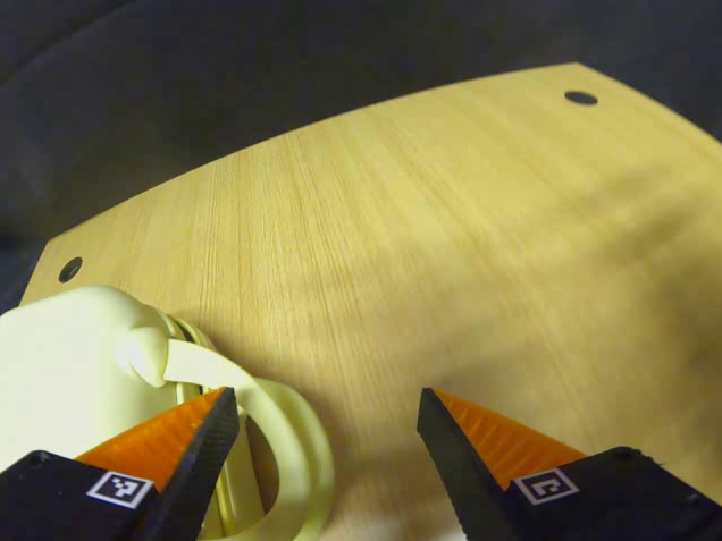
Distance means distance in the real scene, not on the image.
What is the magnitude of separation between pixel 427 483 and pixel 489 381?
0.08 meters

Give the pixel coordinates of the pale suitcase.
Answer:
(53, 380)

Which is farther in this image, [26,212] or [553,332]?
[26,212]

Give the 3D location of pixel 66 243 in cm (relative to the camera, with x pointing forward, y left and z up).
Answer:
(43.7, 46.5, 4.3)

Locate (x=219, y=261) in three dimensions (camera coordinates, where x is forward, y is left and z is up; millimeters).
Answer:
(343, 141, 9)

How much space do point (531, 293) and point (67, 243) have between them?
621 millimetres

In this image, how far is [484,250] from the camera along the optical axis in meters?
0.28

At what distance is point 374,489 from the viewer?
0.621 ft

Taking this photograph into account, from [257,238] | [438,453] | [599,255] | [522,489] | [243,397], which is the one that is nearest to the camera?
[522,489]

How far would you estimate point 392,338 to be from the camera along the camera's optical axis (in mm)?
255

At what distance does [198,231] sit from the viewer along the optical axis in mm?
377

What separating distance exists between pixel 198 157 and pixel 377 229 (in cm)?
29.2

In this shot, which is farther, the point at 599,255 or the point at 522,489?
the point at 599,255

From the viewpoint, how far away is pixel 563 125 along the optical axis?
358 mm

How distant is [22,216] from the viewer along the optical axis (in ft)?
1.24

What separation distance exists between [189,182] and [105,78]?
0.20 meters

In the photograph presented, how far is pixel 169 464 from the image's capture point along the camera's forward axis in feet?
0.28

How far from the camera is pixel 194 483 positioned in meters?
0.09
